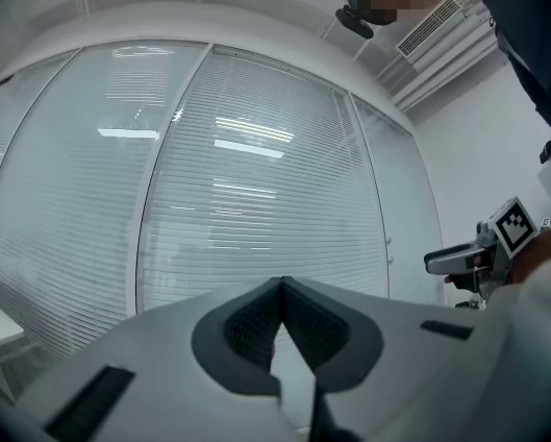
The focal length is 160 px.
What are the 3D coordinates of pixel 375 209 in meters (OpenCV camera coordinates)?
(0.496, -0.051, 0.699)

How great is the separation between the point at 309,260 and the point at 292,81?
34.94 inches

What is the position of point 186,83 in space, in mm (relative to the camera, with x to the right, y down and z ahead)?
(-363, -540, 444)

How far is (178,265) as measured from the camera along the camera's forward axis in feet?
1.309

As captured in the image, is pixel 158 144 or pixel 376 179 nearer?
pixel 158 144

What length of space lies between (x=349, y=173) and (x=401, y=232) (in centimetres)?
48.6

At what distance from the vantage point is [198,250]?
42.3 centimetres

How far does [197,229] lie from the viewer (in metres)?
0.429

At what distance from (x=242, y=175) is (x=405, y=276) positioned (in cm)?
99.8

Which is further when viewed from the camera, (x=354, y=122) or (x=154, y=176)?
(x=354, y=122)

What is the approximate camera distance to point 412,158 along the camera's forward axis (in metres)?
1.005

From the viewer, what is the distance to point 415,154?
1.049 metres

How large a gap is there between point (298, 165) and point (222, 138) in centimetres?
29.8

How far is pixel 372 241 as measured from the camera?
0.657 metres

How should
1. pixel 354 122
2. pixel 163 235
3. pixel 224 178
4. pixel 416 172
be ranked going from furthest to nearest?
1. pixel 416 172
2. pixel 354 122
3. pixel 224 178
4. pixel 163 235

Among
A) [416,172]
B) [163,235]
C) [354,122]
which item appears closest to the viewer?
[163,235]

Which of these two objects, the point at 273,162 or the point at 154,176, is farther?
the point at 273,162

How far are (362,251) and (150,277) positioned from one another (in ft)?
2.519

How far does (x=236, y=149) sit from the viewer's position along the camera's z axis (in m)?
0.497

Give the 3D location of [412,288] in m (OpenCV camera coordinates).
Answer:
(0.829, 0.433, 0.748)

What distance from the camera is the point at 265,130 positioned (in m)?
0.547

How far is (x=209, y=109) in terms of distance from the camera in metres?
0.477

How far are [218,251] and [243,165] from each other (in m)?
0.288
